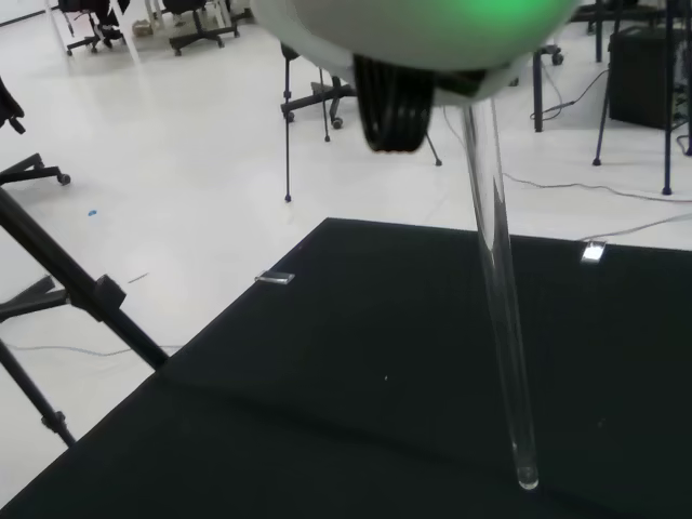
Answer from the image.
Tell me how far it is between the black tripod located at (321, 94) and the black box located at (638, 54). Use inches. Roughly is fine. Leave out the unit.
63
